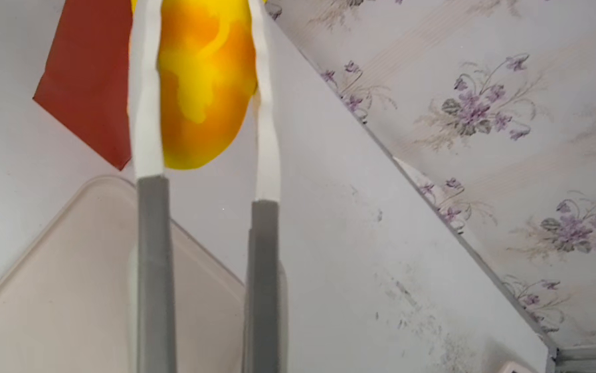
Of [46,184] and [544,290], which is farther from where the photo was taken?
[544,290]

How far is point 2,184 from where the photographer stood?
1.173ft

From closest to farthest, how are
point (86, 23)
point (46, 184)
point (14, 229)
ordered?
point (86, 23) → point (14, 229) → point (46, 184)

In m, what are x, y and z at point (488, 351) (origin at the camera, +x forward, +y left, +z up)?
(0.722, -0.258, -0.217)

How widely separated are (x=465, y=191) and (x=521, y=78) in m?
0.189

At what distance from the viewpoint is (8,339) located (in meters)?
0.327

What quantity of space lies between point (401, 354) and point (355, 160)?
246mm

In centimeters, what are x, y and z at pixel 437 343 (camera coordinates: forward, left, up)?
(65.9, -17.5, -19.3)

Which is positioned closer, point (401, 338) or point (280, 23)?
point (401, 338)

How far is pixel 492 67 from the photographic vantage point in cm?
64.7

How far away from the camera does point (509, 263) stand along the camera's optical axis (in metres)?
0.820

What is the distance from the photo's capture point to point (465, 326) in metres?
0.709

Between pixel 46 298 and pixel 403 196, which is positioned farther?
pixel 403 196

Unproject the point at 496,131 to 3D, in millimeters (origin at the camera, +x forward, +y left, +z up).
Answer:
(697, -264, 74)

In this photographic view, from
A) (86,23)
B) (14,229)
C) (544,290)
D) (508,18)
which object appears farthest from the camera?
(544,290)

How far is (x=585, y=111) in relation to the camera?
2.097ft

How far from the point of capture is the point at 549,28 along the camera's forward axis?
23.49 inches

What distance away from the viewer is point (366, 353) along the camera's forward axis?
573 mm

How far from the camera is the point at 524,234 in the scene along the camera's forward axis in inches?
30.64

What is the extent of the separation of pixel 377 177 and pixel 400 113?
0.106 meters

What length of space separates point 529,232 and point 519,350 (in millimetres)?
165

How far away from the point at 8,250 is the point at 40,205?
0.048 meters

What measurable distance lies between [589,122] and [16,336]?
68.6 centimetres
